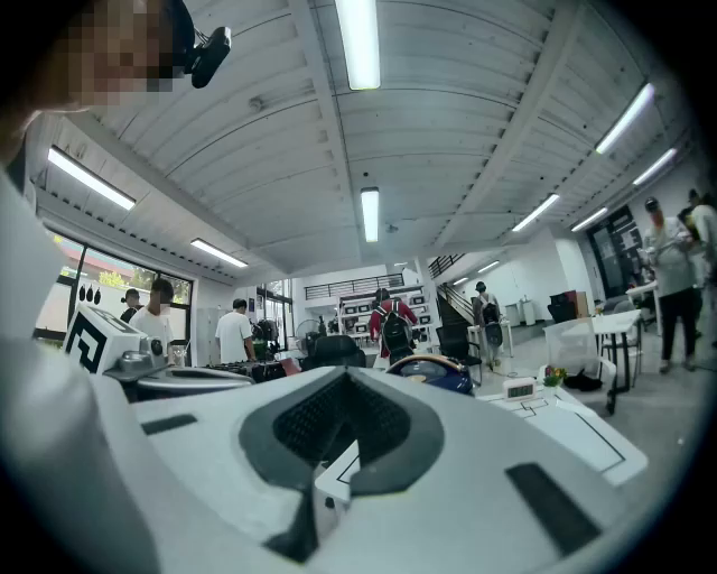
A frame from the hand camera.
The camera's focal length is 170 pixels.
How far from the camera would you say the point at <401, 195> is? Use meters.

2.197 m or so.

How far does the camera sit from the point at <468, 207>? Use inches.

Depth: 89.9 in.

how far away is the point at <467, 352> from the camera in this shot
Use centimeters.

It's roughly 229.2 cm from the lens.

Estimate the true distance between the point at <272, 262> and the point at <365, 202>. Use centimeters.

Somewhere around 256.0 cm.

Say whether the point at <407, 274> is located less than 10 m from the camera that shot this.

Yes

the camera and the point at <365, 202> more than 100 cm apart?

Yes

